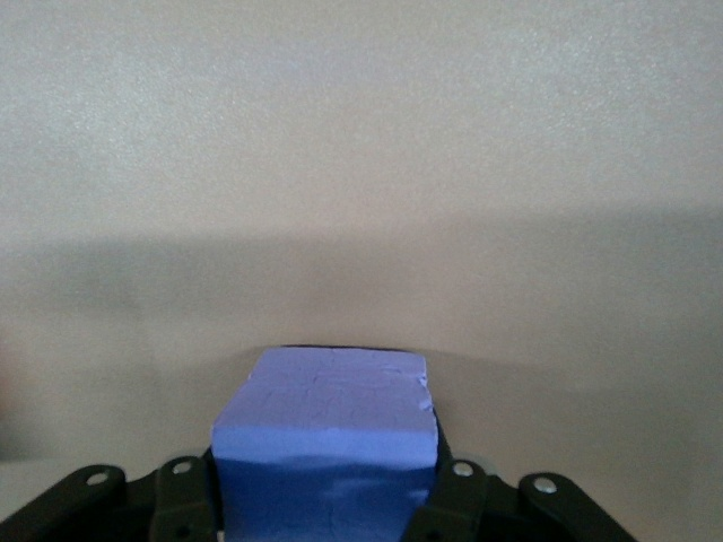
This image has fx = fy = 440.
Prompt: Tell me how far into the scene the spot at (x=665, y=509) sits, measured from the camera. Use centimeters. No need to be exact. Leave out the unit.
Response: 18

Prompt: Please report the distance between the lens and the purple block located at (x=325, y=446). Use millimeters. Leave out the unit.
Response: 112

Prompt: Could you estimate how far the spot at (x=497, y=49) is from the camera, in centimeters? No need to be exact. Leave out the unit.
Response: 14

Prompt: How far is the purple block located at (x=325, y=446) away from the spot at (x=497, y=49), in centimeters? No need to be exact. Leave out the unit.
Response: 14

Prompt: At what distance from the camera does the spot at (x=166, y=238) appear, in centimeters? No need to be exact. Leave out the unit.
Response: 17

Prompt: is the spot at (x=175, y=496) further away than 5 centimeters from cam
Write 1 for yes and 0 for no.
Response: 1

